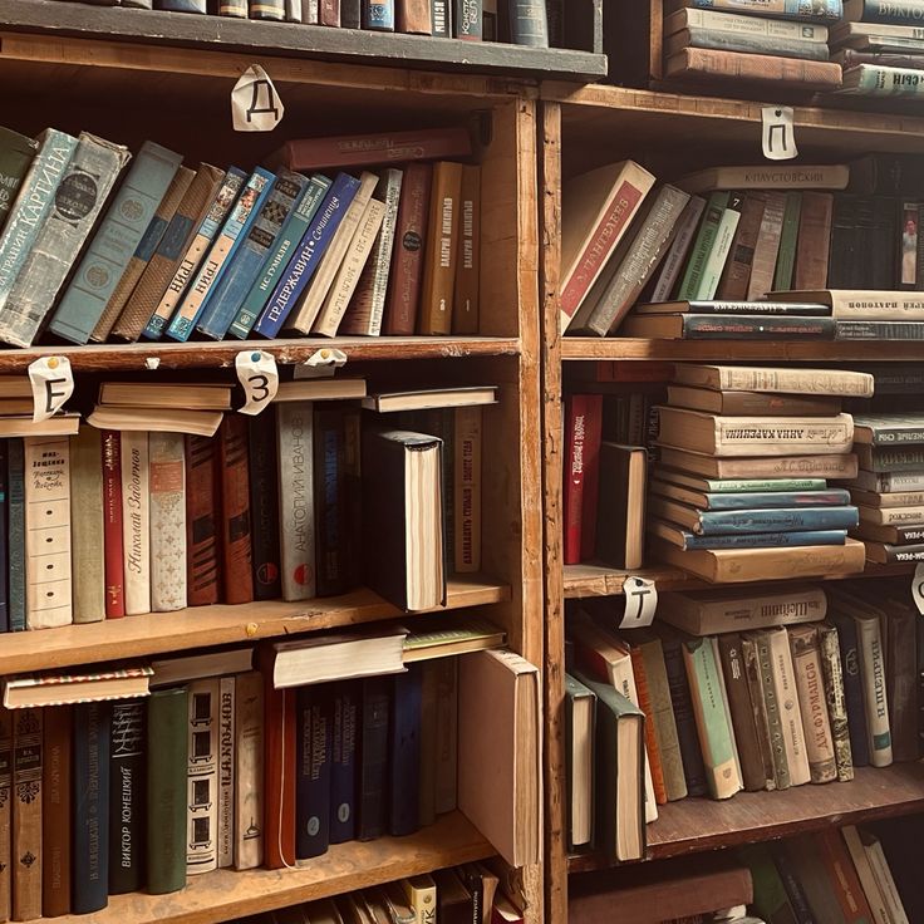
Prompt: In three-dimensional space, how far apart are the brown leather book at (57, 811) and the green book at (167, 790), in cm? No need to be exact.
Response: 10 centimeters

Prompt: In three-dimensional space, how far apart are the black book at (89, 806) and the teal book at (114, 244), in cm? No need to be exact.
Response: 53 centimeters

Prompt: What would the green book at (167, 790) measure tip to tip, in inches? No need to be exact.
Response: 8 inches

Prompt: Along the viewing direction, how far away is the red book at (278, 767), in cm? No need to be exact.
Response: 146 centimeters

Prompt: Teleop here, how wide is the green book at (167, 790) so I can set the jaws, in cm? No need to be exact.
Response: 4 centimeters

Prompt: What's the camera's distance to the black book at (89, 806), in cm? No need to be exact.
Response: 139 centimeters

